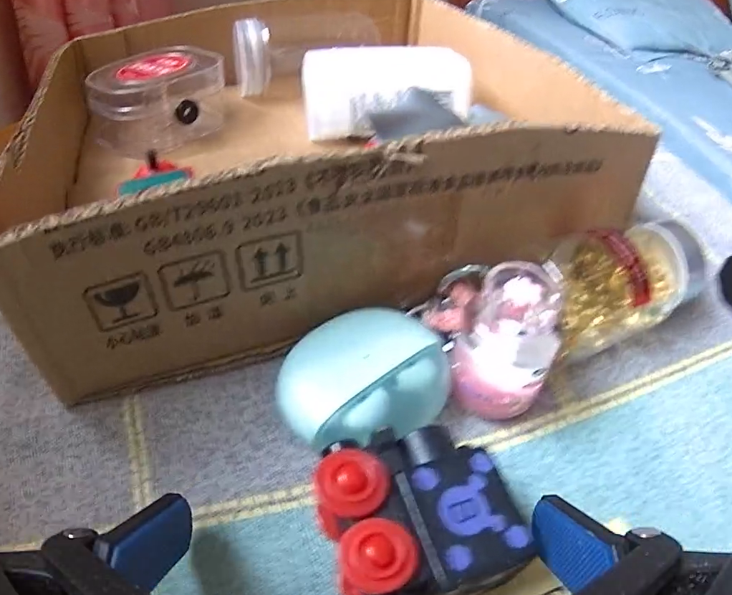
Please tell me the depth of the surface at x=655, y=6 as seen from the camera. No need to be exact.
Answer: 106cm
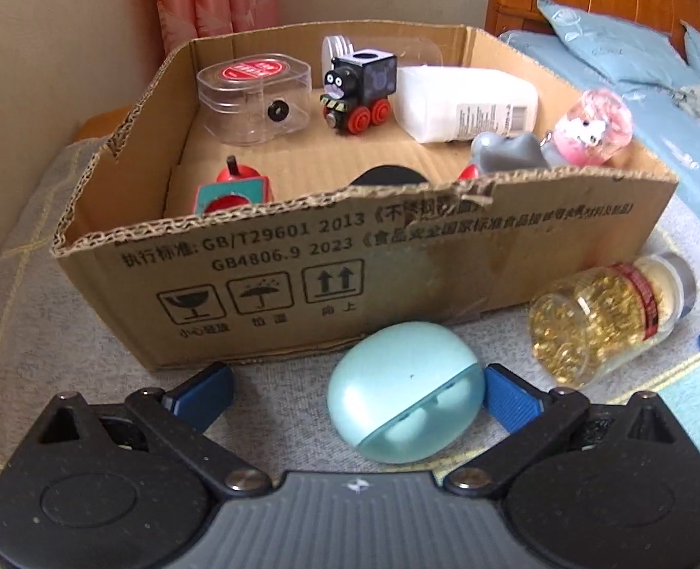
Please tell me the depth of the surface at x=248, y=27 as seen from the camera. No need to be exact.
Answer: 59cm
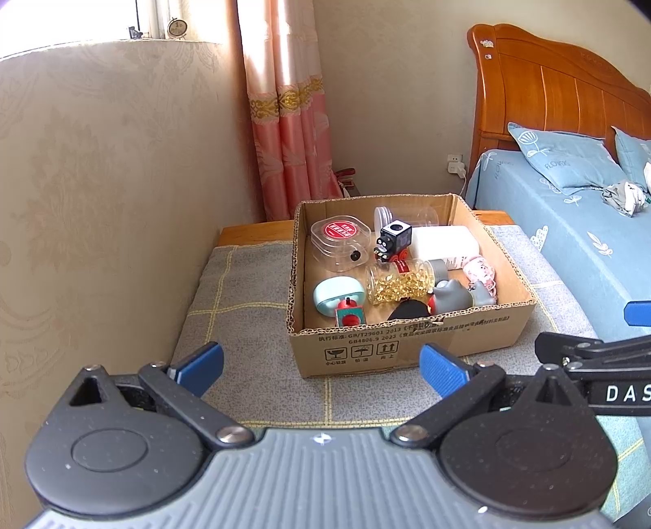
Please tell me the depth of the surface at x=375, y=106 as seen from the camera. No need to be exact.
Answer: 123cm
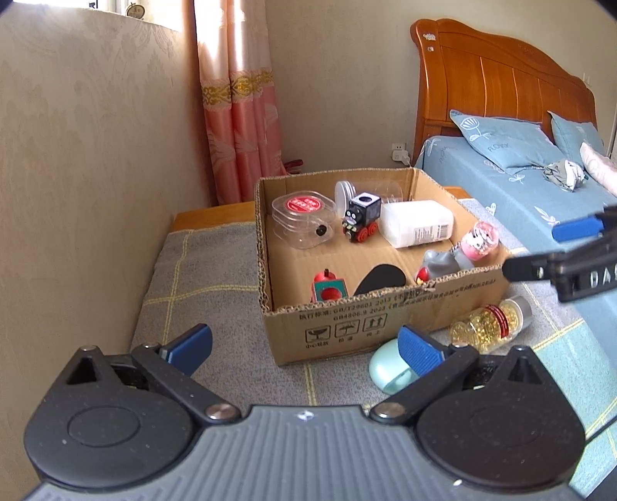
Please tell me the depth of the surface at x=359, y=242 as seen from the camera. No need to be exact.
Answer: 37cm
